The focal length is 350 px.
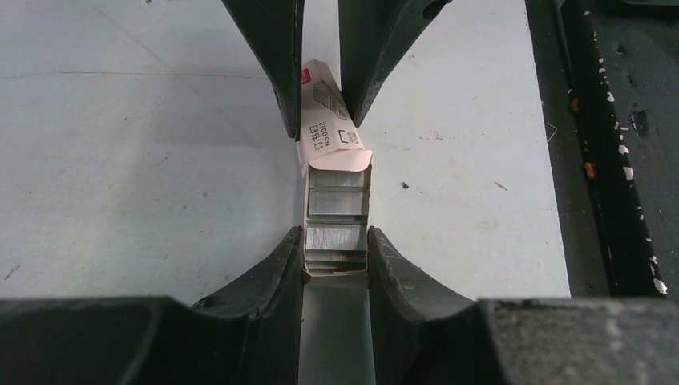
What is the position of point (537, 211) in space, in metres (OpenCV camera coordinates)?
(0.092, 0.009, 0.159)

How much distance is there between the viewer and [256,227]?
0.16 m

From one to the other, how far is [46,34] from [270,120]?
16.9 cm

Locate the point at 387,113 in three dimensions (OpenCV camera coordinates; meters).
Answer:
(0.026, -0.043, 0.186)

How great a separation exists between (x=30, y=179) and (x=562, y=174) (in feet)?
0.91

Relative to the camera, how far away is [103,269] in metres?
0.15

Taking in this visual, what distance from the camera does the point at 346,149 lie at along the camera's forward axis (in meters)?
0.15

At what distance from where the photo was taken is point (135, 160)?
17.8 centimetres

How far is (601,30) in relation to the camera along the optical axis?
0.670 feet

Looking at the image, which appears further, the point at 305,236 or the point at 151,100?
the point at 151,100

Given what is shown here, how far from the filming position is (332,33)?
0.21m

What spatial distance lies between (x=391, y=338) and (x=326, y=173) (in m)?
0.09

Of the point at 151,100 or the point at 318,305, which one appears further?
the point at 151,100

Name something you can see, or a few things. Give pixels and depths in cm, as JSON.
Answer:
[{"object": "dark rail", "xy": [609, 160], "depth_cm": 17.5}]

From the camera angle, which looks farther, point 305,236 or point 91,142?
point 91,142

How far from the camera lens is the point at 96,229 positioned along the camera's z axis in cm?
16.1

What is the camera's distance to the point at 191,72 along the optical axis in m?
0.20

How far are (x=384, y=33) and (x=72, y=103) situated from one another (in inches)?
7.33
